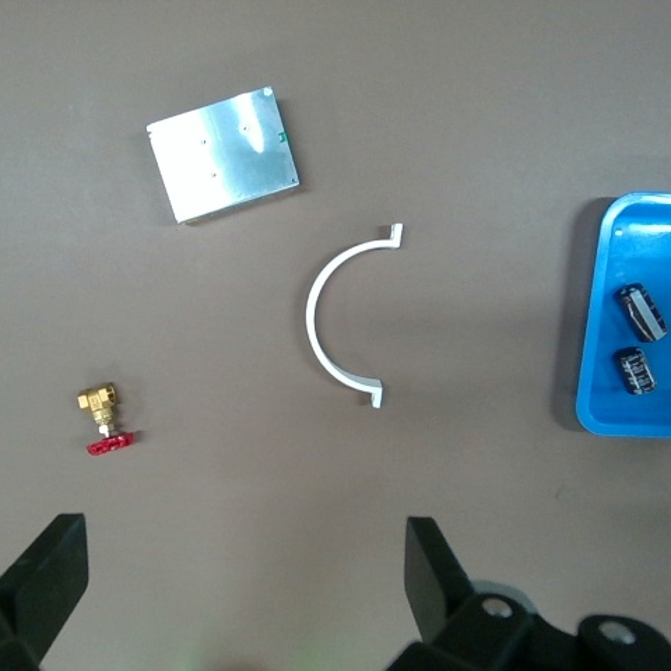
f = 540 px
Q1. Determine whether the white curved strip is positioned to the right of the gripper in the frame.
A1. yes

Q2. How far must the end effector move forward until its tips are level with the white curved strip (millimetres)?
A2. That'd be 432 millimetres.

